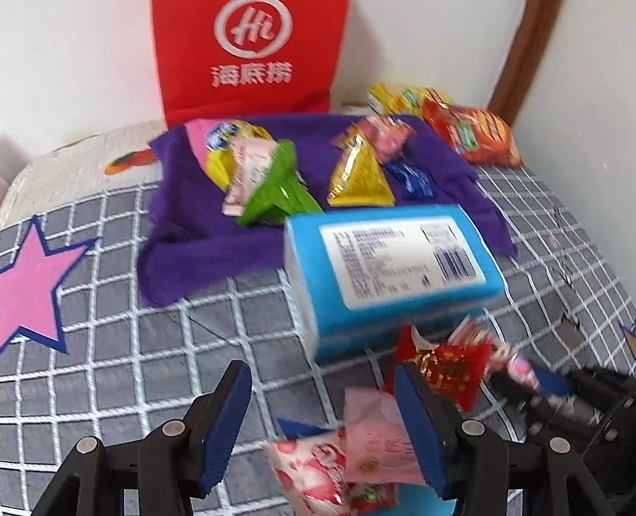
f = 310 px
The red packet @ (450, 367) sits 19 cm from the camera.
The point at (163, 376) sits 19 cm from the camera.
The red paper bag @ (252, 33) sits 28 cm from the camera.
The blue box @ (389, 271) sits 20 cm from the camera.
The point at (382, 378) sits 21 cm from the camera.
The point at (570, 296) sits 28 cm from the camera.
